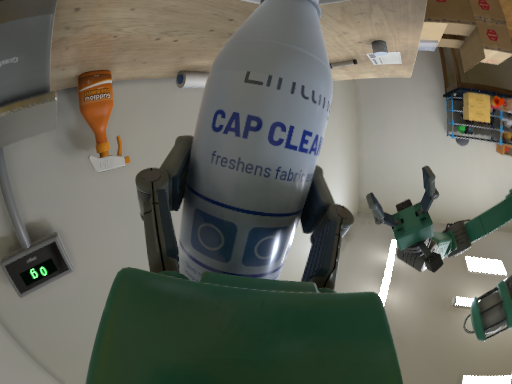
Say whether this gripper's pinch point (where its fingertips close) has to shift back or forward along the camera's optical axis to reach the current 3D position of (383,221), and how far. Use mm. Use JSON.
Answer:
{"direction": "forward", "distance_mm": 161}

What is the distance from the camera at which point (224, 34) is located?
1.056ft

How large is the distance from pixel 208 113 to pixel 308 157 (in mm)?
49

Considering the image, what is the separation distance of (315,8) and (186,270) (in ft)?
0.542

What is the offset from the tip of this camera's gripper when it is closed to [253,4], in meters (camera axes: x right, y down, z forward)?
(0.001, -0.258, 0.097)

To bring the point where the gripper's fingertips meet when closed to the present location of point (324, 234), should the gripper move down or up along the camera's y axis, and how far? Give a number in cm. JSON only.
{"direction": "down", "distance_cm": 3.1}

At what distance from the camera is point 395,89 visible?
217.0cm

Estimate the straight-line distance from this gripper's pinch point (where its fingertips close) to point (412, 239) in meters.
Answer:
0.329

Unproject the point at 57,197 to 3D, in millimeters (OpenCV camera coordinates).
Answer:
(-471, 13, 351)

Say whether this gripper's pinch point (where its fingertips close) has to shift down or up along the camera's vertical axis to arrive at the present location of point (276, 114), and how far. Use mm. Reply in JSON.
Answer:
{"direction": "up", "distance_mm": 19}

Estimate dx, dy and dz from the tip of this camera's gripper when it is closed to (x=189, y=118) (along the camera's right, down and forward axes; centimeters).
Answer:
(-21.1, -22.6, 51.4)

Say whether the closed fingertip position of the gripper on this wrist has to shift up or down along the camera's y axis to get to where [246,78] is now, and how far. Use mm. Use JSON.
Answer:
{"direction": "up", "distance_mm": 33}

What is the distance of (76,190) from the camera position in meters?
0.392

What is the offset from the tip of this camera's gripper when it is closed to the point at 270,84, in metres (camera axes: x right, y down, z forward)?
(0.010, -0.030, -0.050)

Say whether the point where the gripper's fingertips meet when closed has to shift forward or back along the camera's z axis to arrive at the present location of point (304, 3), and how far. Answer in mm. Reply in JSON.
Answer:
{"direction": "back", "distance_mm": 48}

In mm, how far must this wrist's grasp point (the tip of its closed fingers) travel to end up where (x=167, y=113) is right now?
565

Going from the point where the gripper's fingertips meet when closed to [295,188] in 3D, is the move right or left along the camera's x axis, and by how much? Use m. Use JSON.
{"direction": "right", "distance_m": 0.022}

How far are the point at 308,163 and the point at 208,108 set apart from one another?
0.052 m

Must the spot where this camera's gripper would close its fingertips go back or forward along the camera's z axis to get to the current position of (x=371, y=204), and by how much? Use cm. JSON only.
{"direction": "forward", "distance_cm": 14.2}

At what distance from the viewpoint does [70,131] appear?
35.9 centimetres
